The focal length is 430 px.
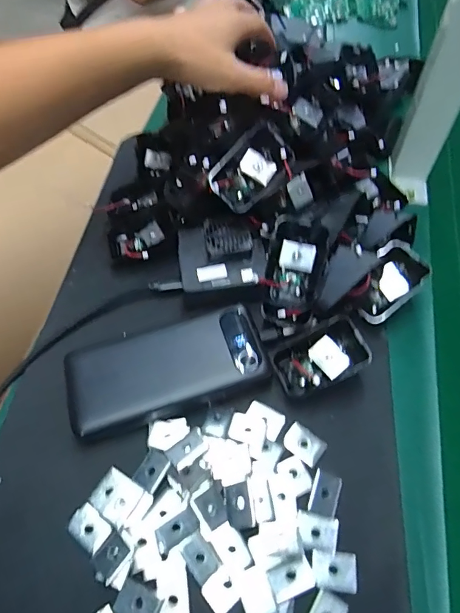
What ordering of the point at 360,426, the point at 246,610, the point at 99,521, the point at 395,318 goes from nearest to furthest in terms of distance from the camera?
the point at 246,610
the point at 99,521
the point at 360,426
the point at 395,318

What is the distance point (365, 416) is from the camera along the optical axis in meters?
0.341

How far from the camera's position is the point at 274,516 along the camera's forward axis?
0.291 m

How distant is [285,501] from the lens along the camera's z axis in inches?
11.79

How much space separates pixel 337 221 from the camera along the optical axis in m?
0.379

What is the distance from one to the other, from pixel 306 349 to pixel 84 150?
43.6 centimetres

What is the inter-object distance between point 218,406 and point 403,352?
165 millimetres

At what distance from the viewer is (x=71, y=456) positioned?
12.80 inches

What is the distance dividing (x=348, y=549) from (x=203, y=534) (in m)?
0.095

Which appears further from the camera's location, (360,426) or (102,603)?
(360,426)

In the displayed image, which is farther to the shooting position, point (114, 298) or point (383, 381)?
point (114, 298)

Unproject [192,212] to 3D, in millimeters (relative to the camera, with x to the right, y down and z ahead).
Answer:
(-35, -85, 394)

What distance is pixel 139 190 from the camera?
45.0 cm

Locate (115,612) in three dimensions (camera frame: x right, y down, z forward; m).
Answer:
(-0.071, 0.189, 0.267)

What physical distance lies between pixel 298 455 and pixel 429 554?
0.103m

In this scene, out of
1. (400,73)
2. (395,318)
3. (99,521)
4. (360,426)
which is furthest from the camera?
(400,73)

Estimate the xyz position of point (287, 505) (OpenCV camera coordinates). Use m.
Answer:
(0.040, 0.137, 0.298)

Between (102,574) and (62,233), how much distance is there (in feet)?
1.409

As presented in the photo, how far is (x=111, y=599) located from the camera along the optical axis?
27.2cm

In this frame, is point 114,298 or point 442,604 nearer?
point 442,604

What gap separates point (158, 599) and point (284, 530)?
0.090 meters

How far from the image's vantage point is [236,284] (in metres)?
0.374

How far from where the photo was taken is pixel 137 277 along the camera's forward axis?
1.326ft
